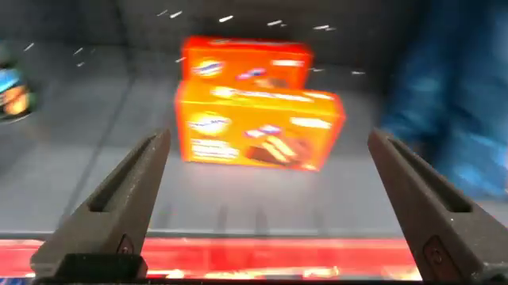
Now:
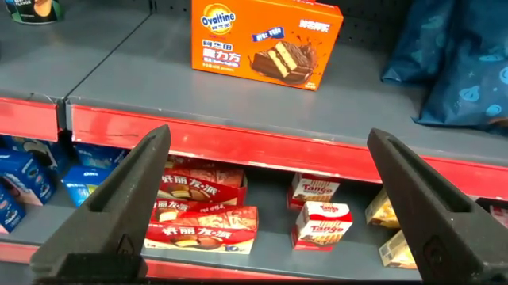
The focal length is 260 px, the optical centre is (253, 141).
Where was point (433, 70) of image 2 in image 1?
[429, 131]
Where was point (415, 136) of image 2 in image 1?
hidden
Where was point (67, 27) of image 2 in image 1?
[44, 122]
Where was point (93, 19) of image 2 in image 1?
[71, 105]
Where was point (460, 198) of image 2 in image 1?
on the gripper
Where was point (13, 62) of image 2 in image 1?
out of view
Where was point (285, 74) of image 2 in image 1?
[283, 161]
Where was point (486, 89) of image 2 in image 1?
[487, 173]
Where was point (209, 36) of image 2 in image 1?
[198, 135]
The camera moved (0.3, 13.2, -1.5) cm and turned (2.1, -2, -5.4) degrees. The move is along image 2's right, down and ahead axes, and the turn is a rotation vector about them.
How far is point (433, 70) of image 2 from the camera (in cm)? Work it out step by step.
Same point in image 1: (429, 131)
Lens distortion: small
With the camera's turn undone = (429, 131) rotated by (-2.1, 2, 5.4) degrees = (442, 158)
Parallax in y = 158 − 70 = 88 px
Pixels from centre = 158 − 141 = 17 px
Depth = (focal length × move down − pixels from centre × move ahead) ÷ parallax = (260 × 13.2 − 17 × (-1.5)) ÷ 88 = (3432 − (-25.5)) ÷ 88 = 3457.5 ÷ 88 = 39.3 cm
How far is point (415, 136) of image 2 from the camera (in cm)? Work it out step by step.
Same point in image 1: hidden, so can't triangulate
Depth by eye ≈ 31.2 cm
